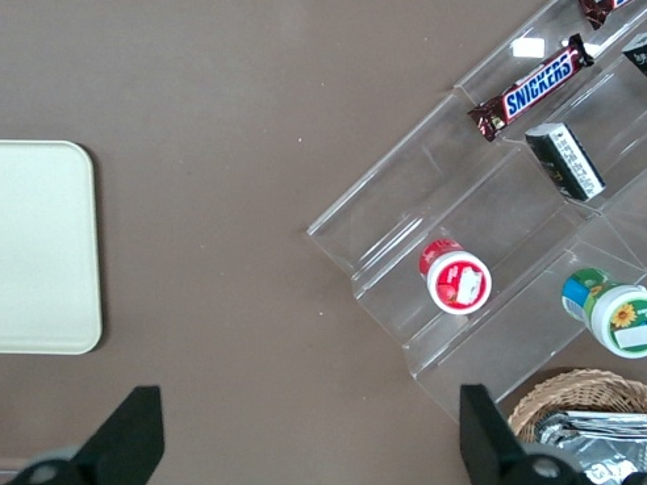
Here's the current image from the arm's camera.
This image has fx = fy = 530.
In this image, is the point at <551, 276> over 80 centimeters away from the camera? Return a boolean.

False

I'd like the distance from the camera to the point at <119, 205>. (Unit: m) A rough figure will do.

0.61 meters

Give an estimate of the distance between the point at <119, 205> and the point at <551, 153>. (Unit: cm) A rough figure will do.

46 centimeters

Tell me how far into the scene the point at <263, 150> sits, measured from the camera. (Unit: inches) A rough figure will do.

23 inches

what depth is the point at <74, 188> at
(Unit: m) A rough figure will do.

0.61 meters

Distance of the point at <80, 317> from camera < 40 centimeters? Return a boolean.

False

